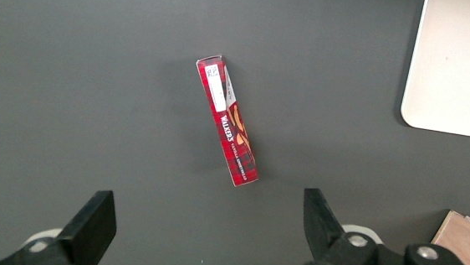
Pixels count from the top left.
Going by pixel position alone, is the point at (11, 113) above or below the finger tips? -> above
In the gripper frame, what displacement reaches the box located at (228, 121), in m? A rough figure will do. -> right 0.01m, down 0.06m, forward 0.35m
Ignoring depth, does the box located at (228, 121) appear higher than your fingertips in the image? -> yes
